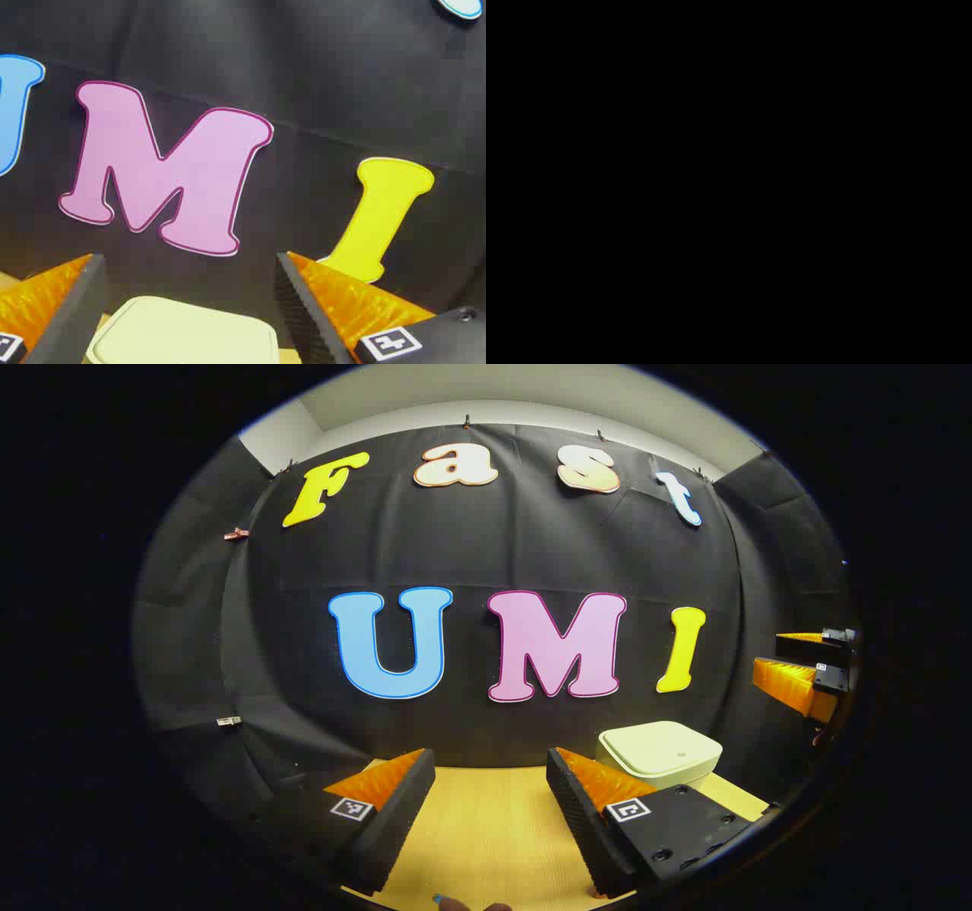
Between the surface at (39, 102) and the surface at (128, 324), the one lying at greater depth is the surface at (39, 102).
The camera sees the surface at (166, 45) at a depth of 0.523m.
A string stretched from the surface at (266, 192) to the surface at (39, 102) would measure 0.451m.
